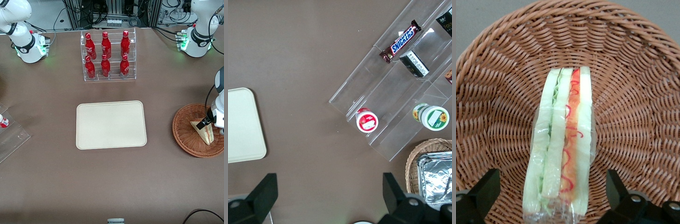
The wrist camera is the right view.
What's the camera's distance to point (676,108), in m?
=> Approximately 0.202 m.
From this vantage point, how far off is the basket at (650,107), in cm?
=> Around 22.9 cm.
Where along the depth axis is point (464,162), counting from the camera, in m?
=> Close to 0.214 m.
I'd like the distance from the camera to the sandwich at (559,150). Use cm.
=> I'd say 14.3 cm.
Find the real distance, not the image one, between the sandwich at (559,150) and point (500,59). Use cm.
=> Looks like 12.9 cm.
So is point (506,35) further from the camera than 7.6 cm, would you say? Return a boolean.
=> True
